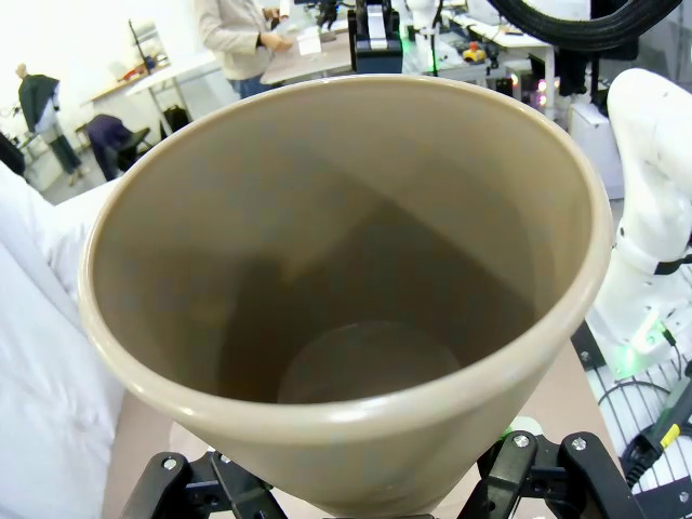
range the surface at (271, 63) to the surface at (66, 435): 1.90 m.
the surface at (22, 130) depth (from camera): 3.25 m.
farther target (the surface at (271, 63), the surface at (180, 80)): The surface at (180, 80).
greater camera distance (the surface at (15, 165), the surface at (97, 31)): The surface at (97, 31).
